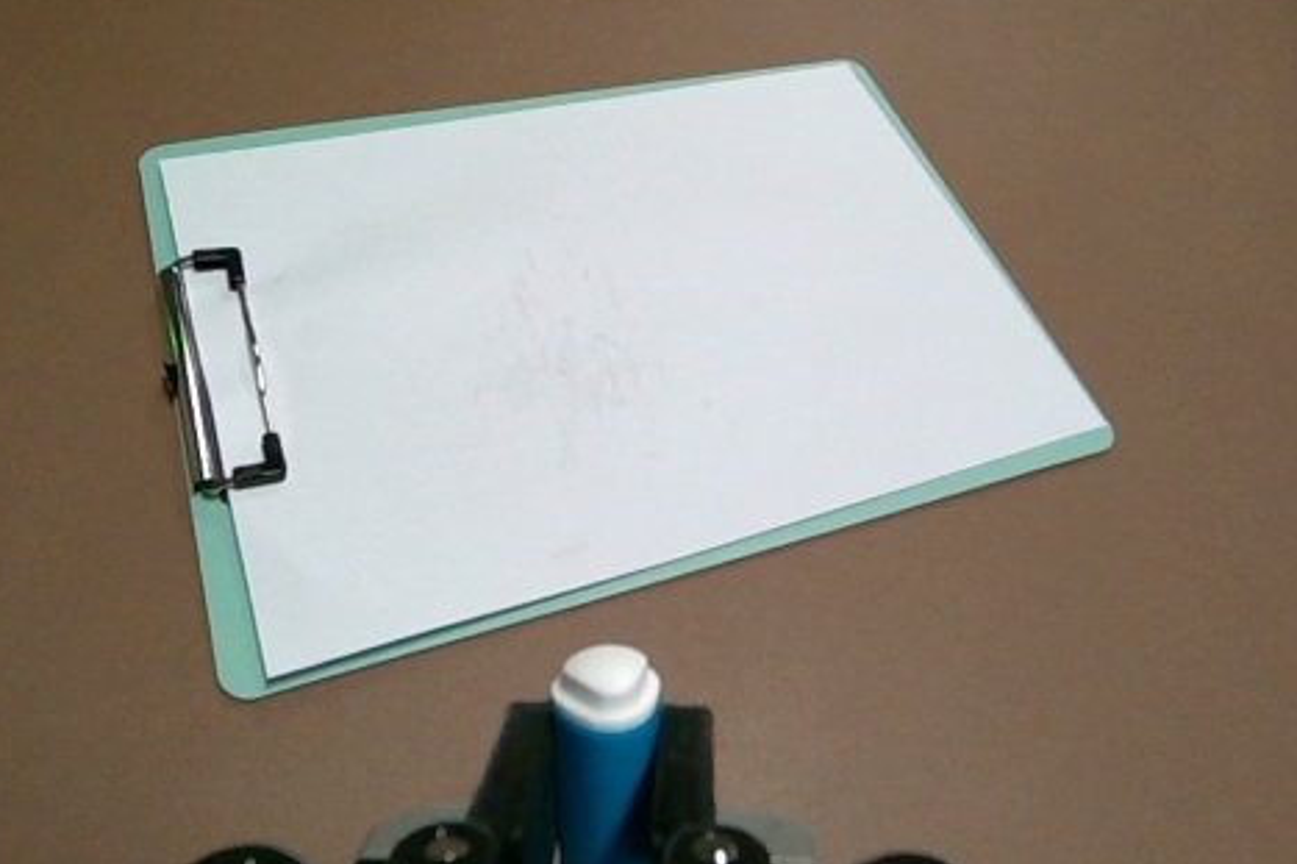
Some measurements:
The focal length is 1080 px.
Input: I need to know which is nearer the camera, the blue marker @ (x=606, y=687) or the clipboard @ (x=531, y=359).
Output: The blue marker.
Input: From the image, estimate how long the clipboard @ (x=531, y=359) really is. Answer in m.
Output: Probably 0.309 m.
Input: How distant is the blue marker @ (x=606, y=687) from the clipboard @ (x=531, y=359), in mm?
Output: Best guess: 237 mm.
